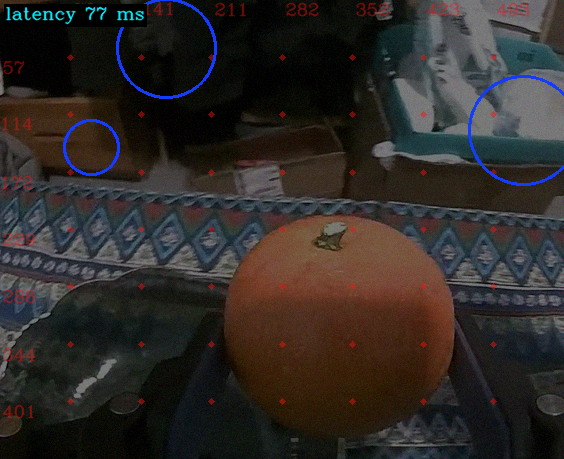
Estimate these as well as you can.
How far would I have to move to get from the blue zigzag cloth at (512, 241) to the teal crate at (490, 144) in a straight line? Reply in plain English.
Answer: The vector from the blue zigzag cloth at (512, 241) to the teal crate at (490, 144) has a length of 19.0 cm.
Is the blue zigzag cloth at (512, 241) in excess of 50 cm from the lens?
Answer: no
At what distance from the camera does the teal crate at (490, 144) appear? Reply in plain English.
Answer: The estimated depth of the teal crate at (490, 144) from the camera is 48.7 cm.
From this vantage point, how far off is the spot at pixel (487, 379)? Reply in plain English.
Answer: Relative to the camera, the spot at pixel (487, 379) sits at a depth of 7.5 cm.
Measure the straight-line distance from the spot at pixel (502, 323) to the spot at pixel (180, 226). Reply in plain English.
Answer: The straight-line distance between the spot at pixel (502, 323) and the spot at pixel (180, 226) is 28.6 cm.
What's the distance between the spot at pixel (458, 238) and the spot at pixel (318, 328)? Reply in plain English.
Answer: A straight line from the spot at pixel (458, 238) to the spot at pixel (318, 328) would be 29.6 cm long.
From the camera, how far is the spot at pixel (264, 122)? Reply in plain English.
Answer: Measured from the camera, the spot at pixel (264, 122) is 84.6 cm away.
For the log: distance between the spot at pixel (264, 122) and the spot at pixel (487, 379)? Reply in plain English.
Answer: A string stretched from the spot at pixel (264, 122) to the spot at pixel (487, 379) would measure 81.4 cm.
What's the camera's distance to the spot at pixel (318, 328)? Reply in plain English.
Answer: Along the camera's viewing axis, the spot at pixel (318, 328) is 9.1 cm out.
